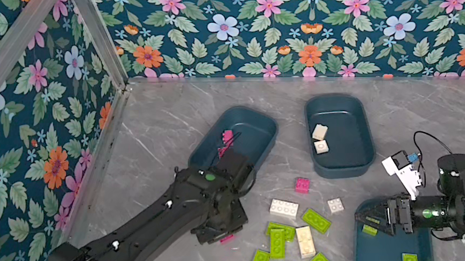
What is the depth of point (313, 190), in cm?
98.8
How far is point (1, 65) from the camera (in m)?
0.72
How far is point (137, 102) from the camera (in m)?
1.17
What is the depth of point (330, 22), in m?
1.11
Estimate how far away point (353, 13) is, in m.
1.08
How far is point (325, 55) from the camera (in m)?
1.19
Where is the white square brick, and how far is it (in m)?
(320, 130), 1.080 m
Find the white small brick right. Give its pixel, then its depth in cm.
(335, 205), 94.8 cm
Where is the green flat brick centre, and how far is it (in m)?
(290, 232), 0.912 m
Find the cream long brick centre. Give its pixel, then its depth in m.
(305, 240), 0.897 m
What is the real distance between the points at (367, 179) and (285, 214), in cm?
22.9
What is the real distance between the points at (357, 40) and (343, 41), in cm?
4.1
